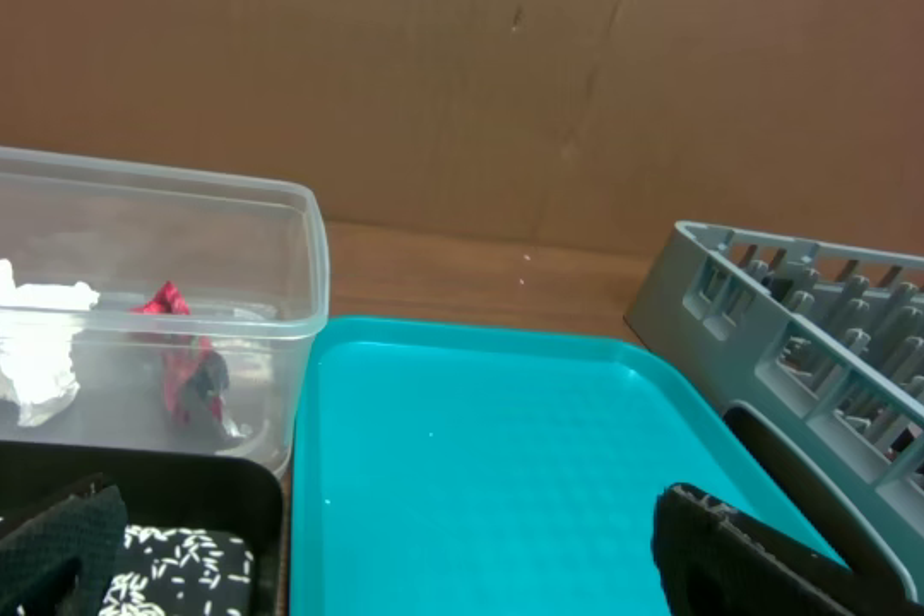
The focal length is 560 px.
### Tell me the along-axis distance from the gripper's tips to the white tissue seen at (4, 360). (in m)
0.133 m

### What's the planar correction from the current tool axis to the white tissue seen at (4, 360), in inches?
left: 6.6 in, down: 2.0 in

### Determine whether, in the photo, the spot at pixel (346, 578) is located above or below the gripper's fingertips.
below

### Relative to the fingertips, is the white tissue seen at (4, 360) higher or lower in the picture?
higher

